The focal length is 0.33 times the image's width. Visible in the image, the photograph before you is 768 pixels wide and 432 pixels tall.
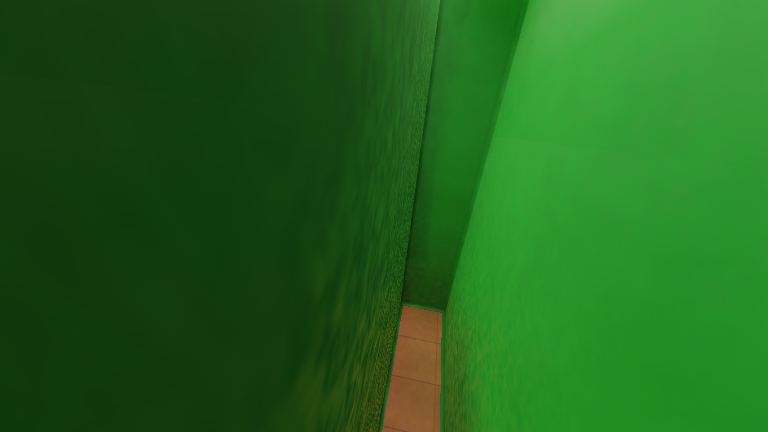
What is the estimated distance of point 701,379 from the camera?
0.340 metres

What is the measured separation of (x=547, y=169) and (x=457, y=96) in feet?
3.212

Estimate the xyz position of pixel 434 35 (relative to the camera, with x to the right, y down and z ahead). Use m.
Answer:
(0.255, -0.911, 1.409)

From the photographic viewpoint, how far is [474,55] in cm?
153.8

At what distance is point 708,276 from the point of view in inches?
13.79

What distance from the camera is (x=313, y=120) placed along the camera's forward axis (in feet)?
0.495

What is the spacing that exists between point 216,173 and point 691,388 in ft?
1.838

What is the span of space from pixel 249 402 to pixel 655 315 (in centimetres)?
55.2

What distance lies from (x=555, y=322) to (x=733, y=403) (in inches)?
15.34

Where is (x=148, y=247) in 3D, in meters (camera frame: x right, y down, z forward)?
(-0.058, 0.008, 0.068)

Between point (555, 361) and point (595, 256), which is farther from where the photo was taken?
point (555, 361)

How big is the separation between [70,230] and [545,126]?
1105 millimetres

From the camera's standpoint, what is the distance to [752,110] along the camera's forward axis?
32.9cm

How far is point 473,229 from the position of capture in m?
1.883

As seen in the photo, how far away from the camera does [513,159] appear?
4.032ft

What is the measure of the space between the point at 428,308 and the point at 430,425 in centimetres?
95.5

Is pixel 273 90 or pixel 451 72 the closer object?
pixel 273 90

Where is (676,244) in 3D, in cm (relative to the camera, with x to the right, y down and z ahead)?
(41.9, 4.1, 40.0)

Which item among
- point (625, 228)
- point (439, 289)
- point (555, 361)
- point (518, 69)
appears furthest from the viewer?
point (439, 289)

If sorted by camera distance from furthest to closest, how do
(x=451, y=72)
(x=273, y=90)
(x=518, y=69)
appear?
(x=451, y=72), (x=518, y=69), (x=273, y=90)

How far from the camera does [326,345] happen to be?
0.808ft

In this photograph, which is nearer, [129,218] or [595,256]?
[129,218]

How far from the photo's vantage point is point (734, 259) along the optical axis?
0.325 metres
